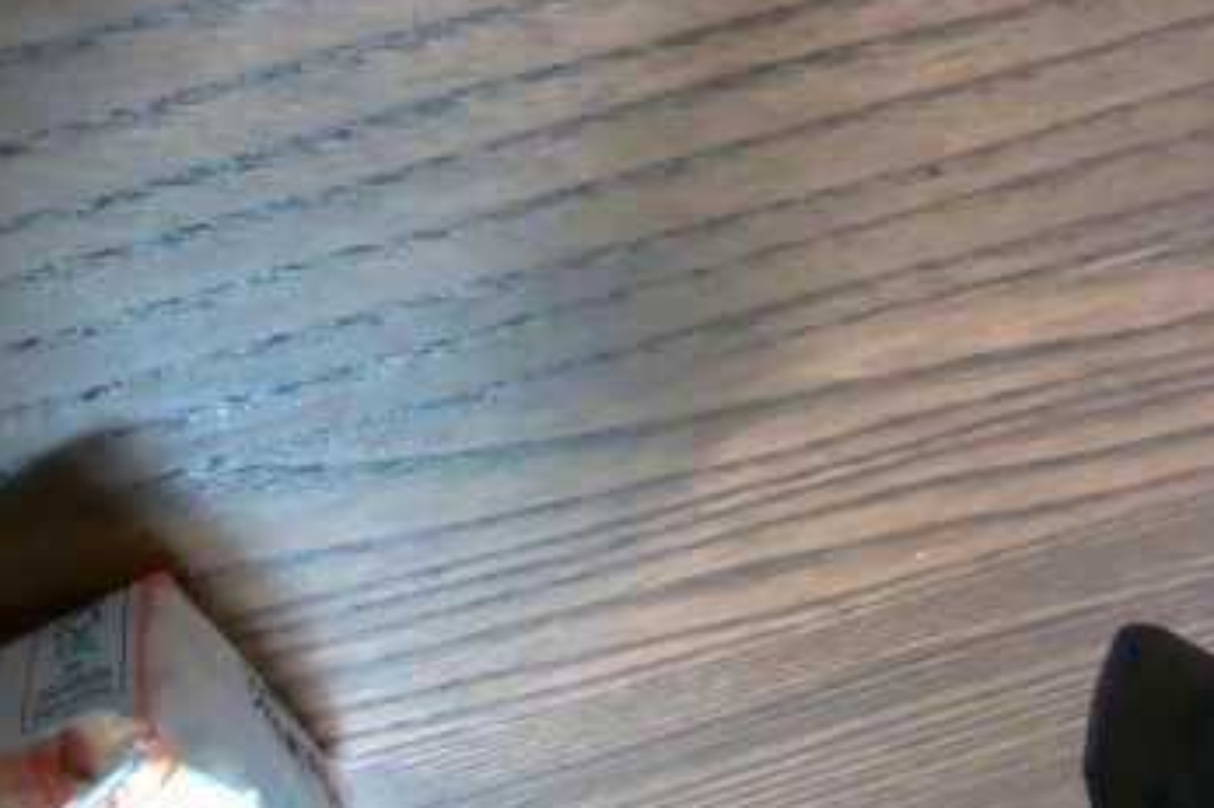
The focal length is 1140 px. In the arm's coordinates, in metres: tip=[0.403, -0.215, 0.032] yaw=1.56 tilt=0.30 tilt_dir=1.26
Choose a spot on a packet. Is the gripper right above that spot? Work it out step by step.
Packet: pixel (113, 788)
Spot straight below the gripper: (368, 417)
Gap right in the image: about -0.031 m
Gap up in the image: about -0.020 m
Image right, in the arm's axes = (cos(yaw), sin(yaw)) = (cos(1.56), sin(1.56)) = (0.011, 1.000)
Image up, in the arm's axes = (-sin(yaw), cos(yaw)) = (-1.000, 0.011)
Move = gap right * image right + gap up * image up = -0.031 * (0.011, 1.000) + (-0.020) * (-1.000, 0.011) = (0.020, -0.031) m
New position = tip + move = (0.403, -0.215) + (0.020, -0.031) = (0.423, -0.246) m
Distance to move = sqrt(0.020^2 + (-0.031)^2) = 0.037 m
Lined up (within 0.02 m)? 0.037 >= 0.02, so no
